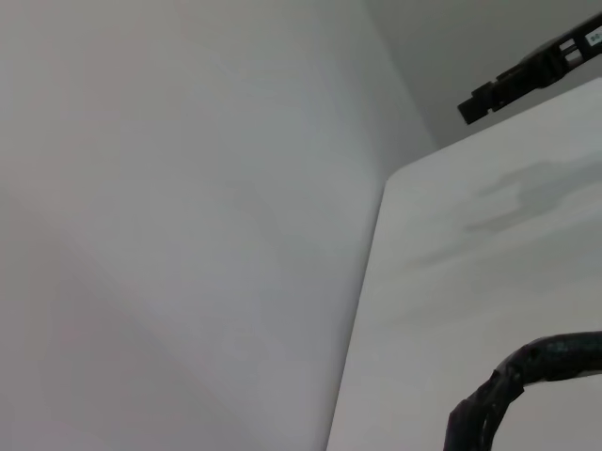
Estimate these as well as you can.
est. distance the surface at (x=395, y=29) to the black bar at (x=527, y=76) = 0.509m
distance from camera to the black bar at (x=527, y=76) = 0.468m
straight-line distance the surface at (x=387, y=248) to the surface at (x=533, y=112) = 0.262m
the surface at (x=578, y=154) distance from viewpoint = 0.598m
